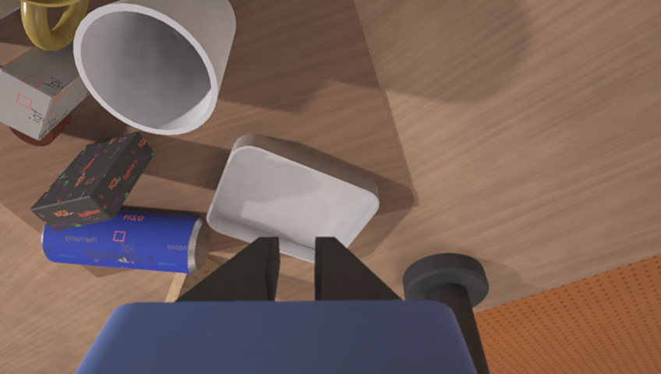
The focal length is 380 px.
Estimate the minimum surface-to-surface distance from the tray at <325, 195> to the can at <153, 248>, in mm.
5
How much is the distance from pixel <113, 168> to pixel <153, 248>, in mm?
89
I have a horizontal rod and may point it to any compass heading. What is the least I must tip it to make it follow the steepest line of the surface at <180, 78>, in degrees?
83
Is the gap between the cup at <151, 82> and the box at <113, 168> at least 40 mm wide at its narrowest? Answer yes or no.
Yes
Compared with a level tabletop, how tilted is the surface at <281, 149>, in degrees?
90
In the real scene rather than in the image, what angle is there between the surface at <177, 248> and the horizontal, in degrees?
42
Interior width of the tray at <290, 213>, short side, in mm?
108
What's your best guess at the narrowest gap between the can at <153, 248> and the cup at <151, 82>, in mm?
148
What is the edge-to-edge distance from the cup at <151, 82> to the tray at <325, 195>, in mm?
65
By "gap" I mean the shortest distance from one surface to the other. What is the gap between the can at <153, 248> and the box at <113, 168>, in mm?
40
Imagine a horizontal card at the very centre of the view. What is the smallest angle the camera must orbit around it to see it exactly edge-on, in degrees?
48
